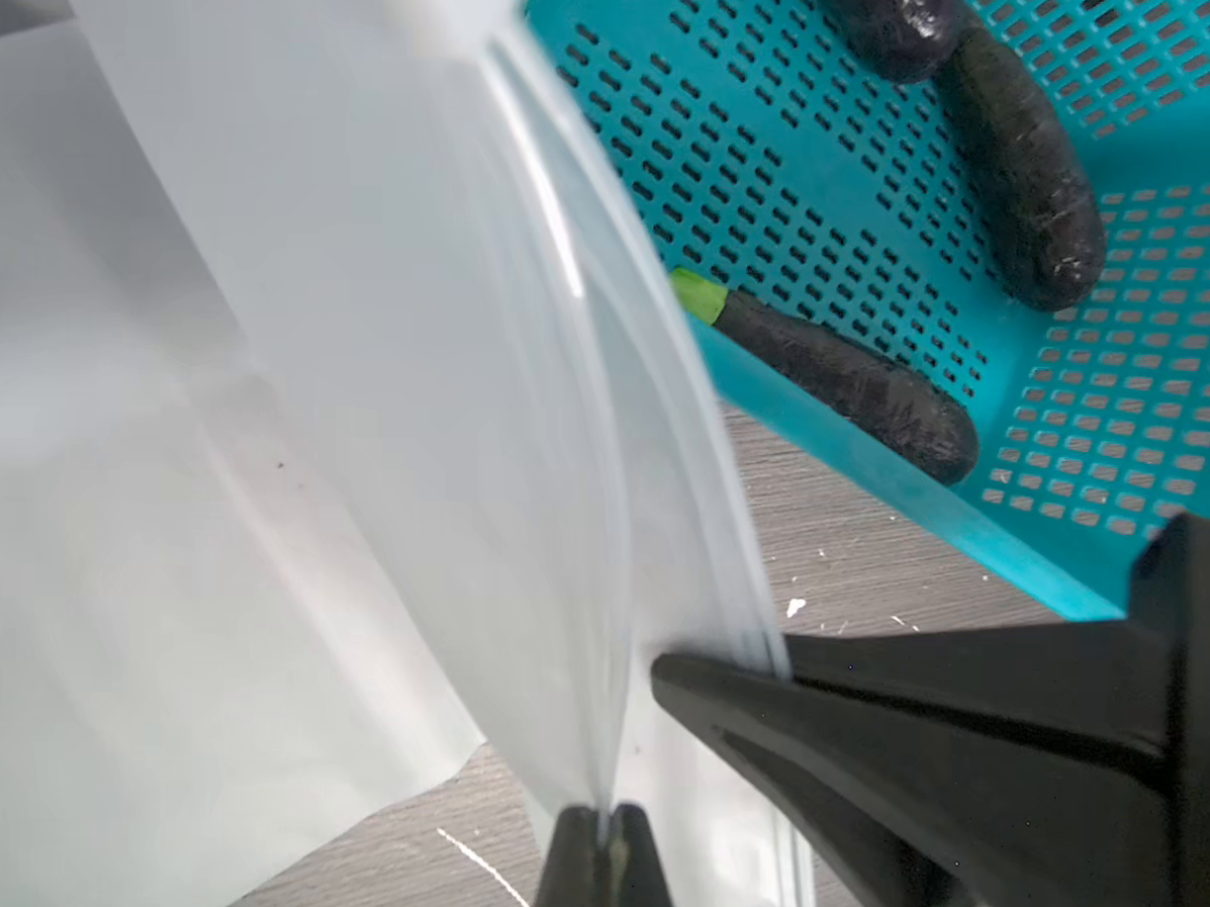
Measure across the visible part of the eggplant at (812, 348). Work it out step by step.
True size ≈ 14.3 cm
Edges: (706, 278), (978, 459)
Size in pixels = √((978 - 706)² + (459 - 278)²) = 327 px
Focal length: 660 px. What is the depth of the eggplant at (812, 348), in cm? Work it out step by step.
Depth = focal length × true size / size in pixels = 660 × 14.3 / 327 = 28.9 cm
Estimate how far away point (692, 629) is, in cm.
12.1
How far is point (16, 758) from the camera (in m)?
0.209
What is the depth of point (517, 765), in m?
0.108
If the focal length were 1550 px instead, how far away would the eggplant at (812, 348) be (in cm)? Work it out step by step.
Depth = focal length × true size / size in pixels = 1550 × 14.3 / 327 = 67.8 cm
